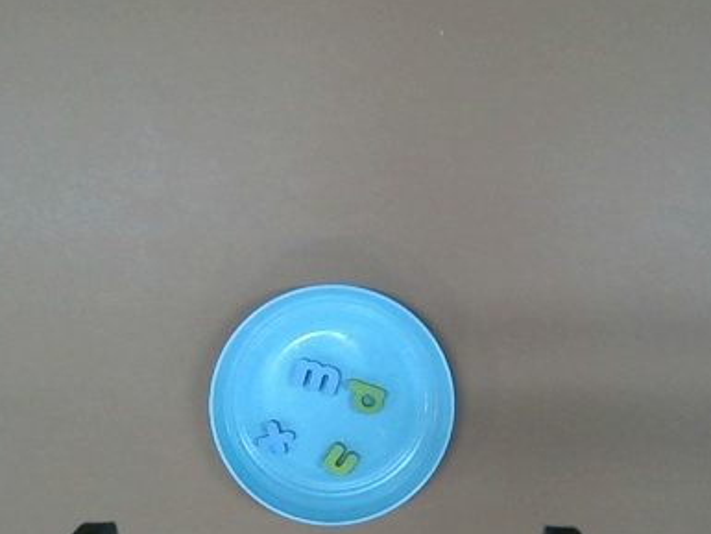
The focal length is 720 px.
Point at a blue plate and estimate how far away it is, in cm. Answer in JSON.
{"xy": [329, 394], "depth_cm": 60.3}
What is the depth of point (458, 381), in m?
0.612
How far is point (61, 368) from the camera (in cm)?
59.9
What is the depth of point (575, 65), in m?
0.602
